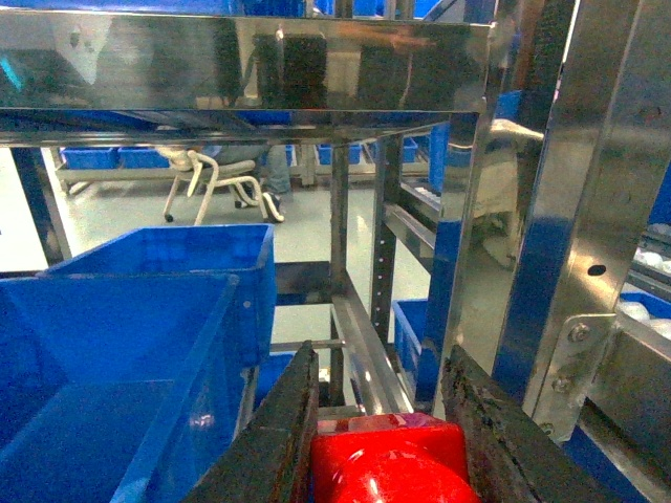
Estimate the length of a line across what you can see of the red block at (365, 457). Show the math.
True size ≈ 3.1 cm
Edges: (311, 457), (464, 457)
Size in the image = 464 - 311 = 153 px
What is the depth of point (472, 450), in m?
0.08
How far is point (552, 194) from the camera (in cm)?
26.2
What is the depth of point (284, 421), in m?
0.07
